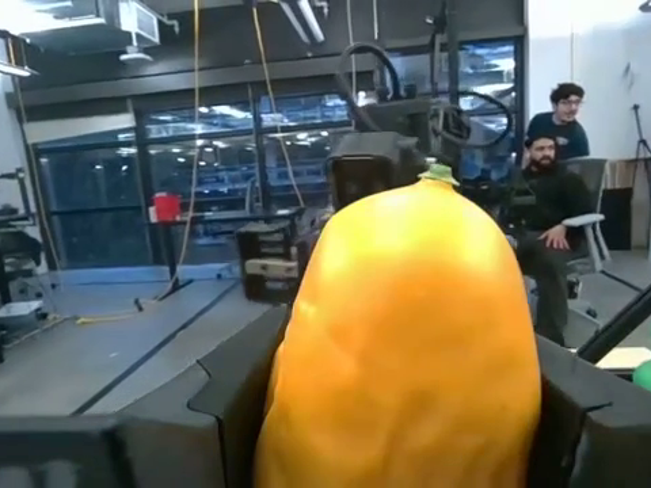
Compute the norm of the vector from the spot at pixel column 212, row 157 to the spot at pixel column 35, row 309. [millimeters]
2188
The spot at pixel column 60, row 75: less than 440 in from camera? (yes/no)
Yes
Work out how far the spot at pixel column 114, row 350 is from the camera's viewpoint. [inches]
125.4
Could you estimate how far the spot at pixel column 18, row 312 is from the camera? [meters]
3.705
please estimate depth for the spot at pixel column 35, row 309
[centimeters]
383.2
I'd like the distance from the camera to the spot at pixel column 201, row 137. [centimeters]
474.0
